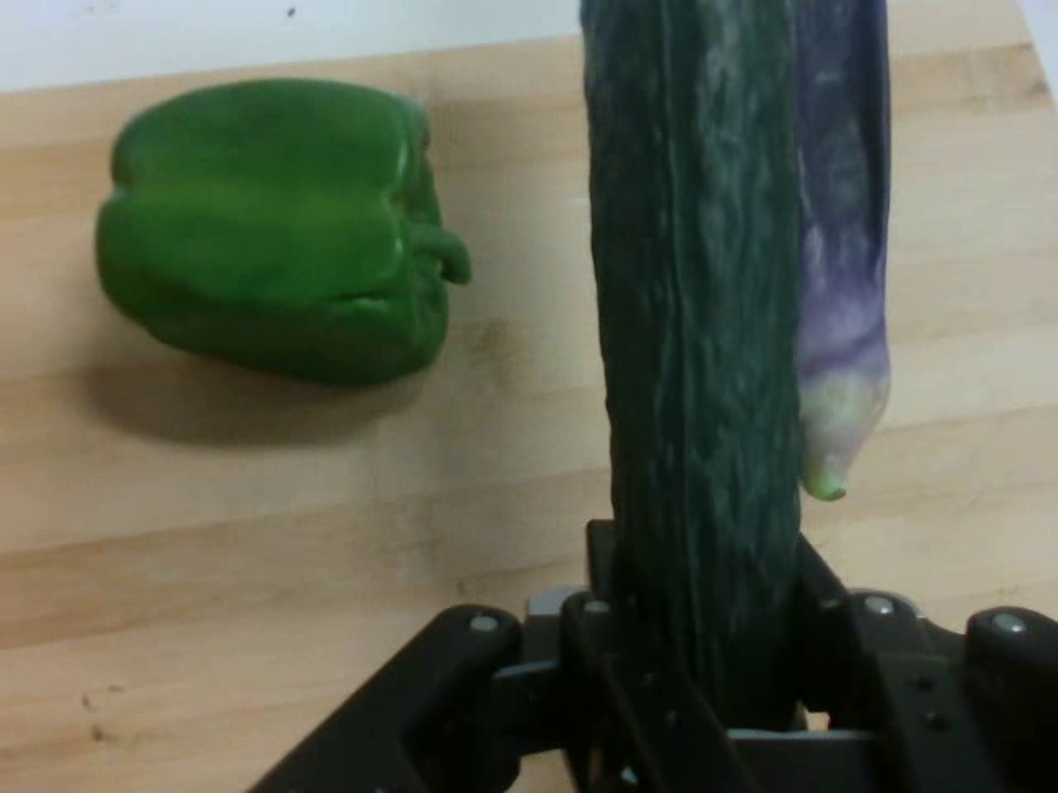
<question>width of the green bell pepper (centimeters)?</question>
<answer>about 8.6 cm</answer>
<question>Which is nearer in depth, the cucumber or the eggplant?</question>
<answer>the cucumber</answer>
